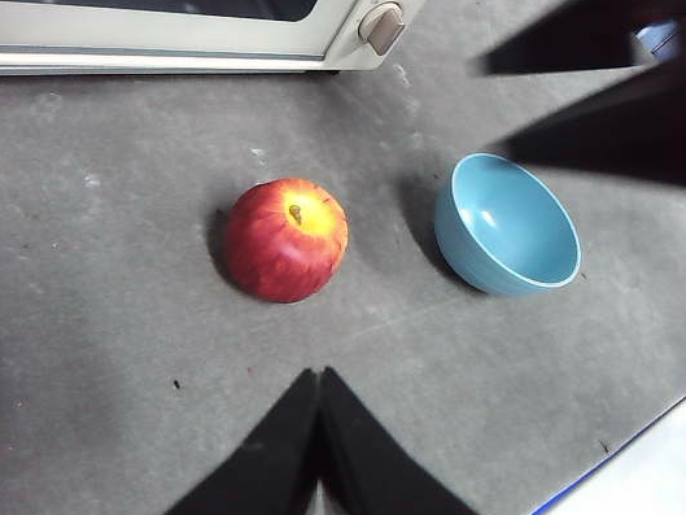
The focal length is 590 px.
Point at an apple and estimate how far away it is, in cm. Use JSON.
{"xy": [284, 241], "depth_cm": 33.5}
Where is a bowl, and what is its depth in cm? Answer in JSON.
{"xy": [507, 222], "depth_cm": 50.6}
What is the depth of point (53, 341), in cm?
30.5
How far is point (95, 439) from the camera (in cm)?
29.0
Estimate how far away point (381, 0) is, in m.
0.44
